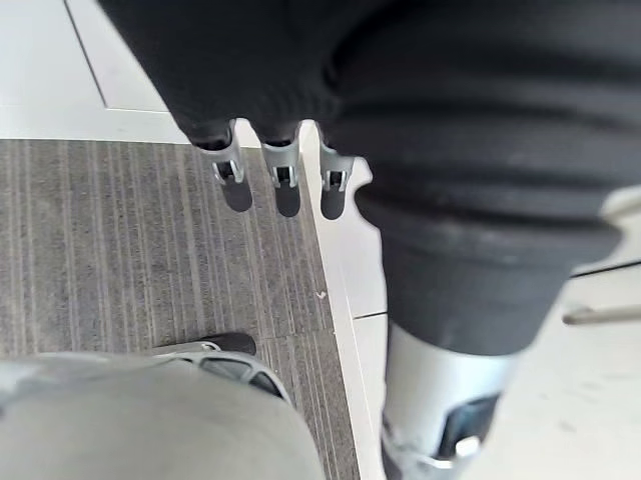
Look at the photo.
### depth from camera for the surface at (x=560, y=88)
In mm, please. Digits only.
44

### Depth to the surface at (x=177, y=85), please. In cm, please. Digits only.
7.2

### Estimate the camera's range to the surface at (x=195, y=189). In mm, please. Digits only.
607

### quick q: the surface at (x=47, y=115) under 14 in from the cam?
nope

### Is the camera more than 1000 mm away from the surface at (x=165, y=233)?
nope

